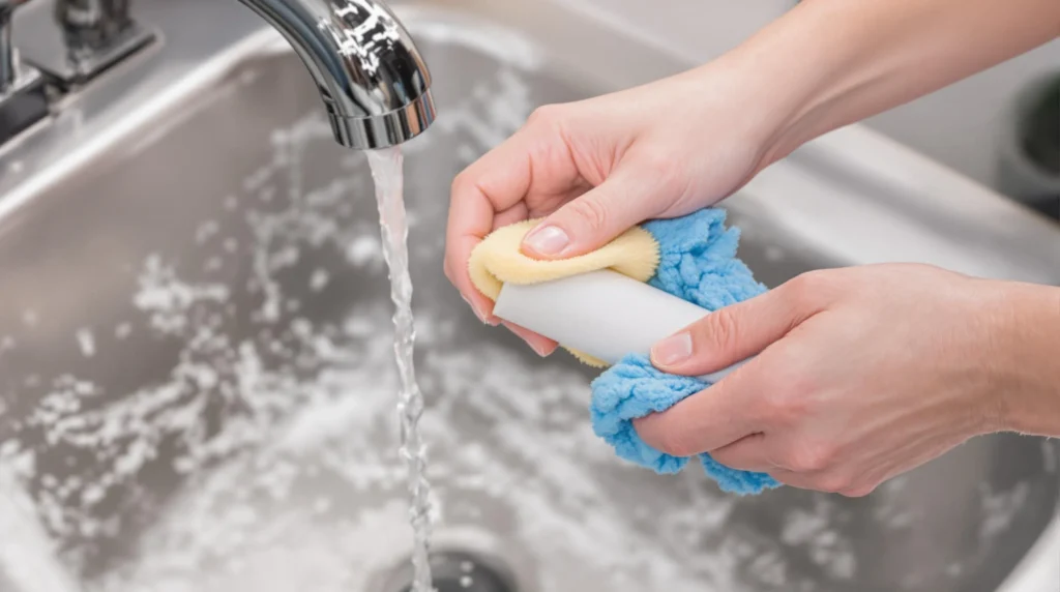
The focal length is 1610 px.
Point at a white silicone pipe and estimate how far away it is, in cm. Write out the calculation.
Position in the image: (601, 315)
Opposite edges: (497, 300), (745, 361)
Apparent size = √((745 − 497)² + (361 − 300)²) = 255 px
Actual size ≈ 9.5 cm
Distance = focal length × actual size ÷ apparent size = 1610 × 9.5 ÷ 255 = 60.0 cm
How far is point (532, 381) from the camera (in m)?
0.889
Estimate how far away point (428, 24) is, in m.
0.847
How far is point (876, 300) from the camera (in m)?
0.575
